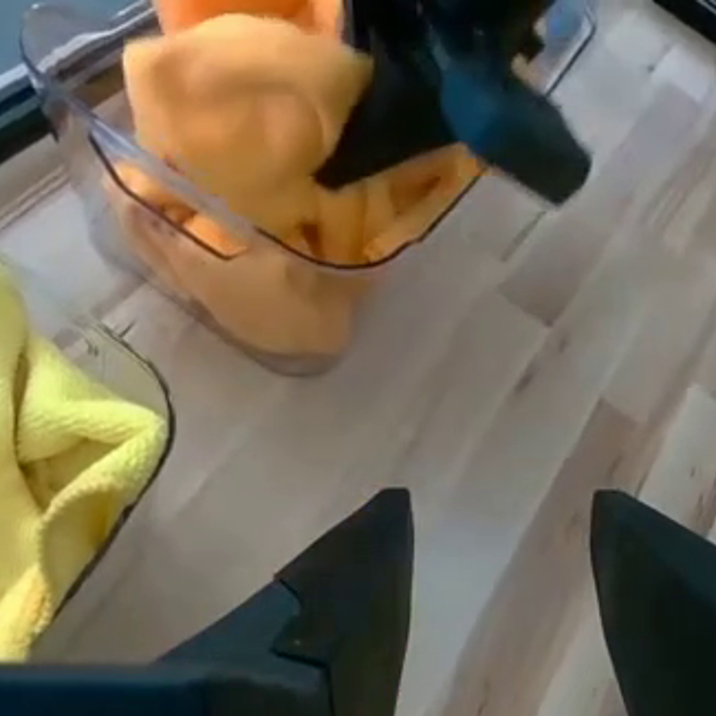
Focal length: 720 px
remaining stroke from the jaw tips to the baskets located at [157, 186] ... 0.199 m
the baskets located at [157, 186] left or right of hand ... left
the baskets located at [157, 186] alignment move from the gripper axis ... left 0.126 m / up 0.040 m
